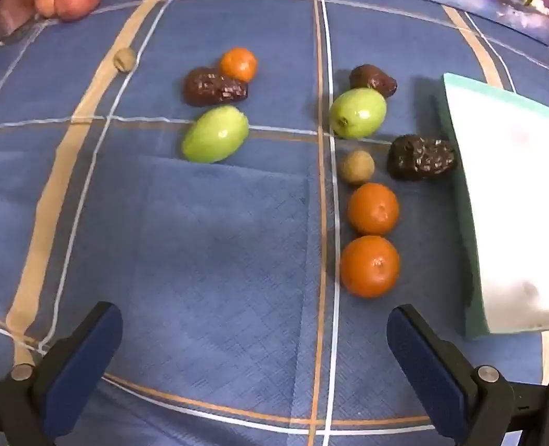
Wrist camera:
Say the depth of point column 224, row 31. Give it in millimetres. Roughly is fine.
285
Determine whether point column 114, row 184 is located at a distance greater than 350 mm from the camera. Reply YES or NO.
NO
Please give distance of point column 114, row 184 from point column 309, row 48. Give it in millimetres. Roughly is fine.
214
How far is point column 181, row 81 from me, looking through this camera in millimetres? Roughly is fine.
265
Say the depth of point column 280, row 286. Give it in millimetres. Roughly is fine.
198
